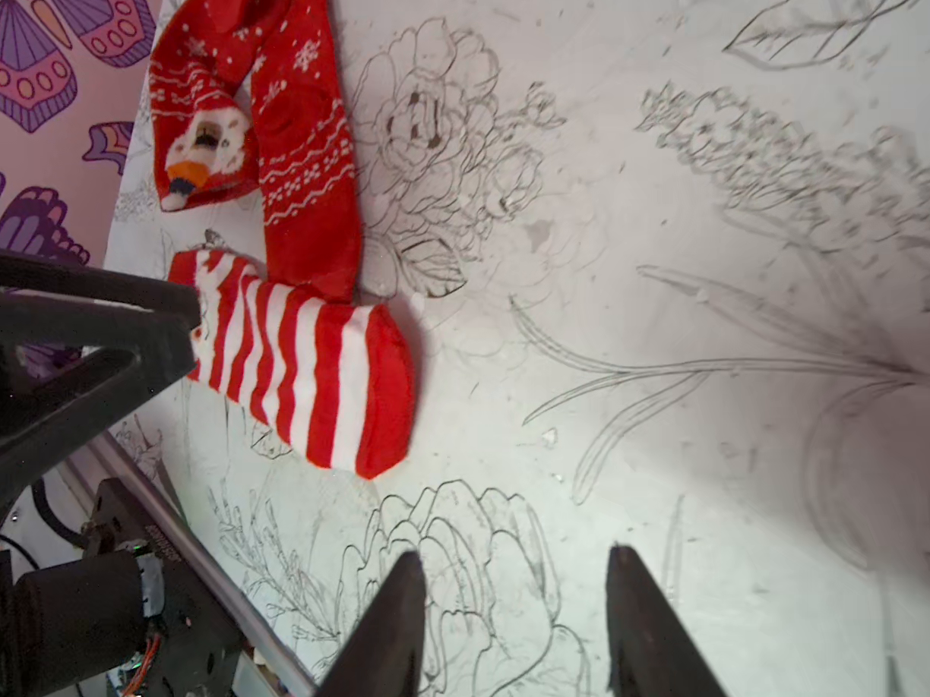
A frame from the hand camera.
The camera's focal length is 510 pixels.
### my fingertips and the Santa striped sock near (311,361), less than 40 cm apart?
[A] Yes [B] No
A

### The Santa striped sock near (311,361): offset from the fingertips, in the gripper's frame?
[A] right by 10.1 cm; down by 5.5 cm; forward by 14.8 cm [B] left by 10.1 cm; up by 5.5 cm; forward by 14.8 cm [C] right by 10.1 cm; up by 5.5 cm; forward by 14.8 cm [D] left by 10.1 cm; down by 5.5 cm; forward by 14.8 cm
D

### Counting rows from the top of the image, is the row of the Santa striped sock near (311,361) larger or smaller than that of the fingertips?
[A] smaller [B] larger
A

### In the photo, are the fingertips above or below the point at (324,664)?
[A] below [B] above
B

